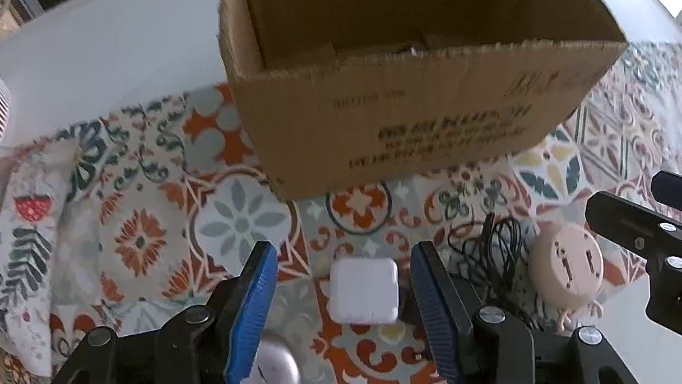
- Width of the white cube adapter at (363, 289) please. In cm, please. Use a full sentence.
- Edge to edge, the white cube adapter at (363, 289) spans 4.5 cm.
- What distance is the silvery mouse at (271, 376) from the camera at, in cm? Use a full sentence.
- The depth of the silvery mouse at (271, 376) is 18.3 cm.
